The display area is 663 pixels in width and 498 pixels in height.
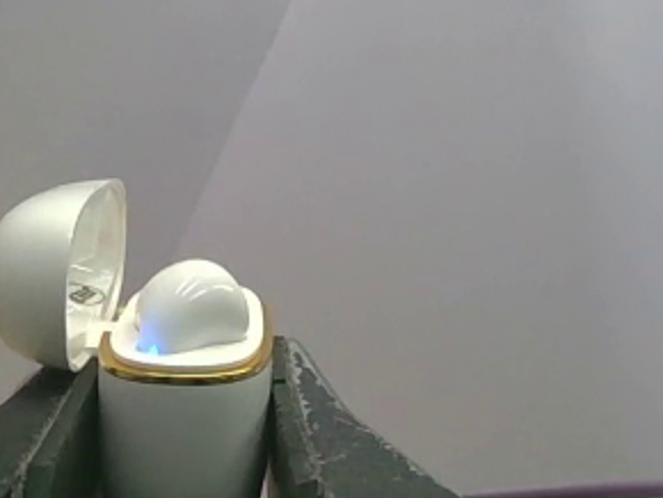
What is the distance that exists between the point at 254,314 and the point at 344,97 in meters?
0.905

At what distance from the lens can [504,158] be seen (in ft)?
2.969

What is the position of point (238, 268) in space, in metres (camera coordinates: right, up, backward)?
(-0.108, -0.022, -1.028)

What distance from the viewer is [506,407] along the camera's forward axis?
85.4 cm

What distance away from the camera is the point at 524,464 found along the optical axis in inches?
32.88

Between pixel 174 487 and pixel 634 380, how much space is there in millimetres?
755

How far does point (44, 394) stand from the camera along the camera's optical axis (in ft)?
0.363

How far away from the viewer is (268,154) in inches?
40.99

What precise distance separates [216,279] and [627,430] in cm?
75.0

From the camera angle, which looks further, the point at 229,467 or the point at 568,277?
the point at 568,277

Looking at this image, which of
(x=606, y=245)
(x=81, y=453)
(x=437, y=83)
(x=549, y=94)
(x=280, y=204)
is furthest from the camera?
(x=280, y=204)

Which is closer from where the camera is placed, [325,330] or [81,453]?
[81,453]

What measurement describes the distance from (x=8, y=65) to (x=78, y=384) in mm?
748

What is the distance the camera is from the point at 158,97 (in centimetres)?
95.7

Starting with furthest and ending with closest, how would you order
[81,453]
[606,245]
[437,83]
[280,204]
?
[280,204]
[437,83]
[606,245]
[81,453]

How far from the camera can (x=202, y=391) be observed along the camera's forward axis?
0.353 ft

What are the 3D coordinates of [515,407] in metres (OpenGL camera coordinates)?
(0.168, -0.146, -0.851)

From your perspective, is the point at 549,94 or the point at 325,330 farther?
the point at 325,330

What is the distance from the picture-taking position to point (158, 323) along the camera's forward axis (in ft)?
0.369

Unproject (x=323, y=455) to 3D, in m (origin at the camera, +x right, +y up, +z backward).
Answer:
(-0.001, -0.022, -0.096)

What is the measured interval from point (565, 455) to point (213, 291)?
76.1 cm

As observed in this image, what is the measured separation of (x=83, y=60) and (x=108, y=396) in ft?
2.632

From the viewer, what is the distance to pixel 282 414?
10.9 centimetres
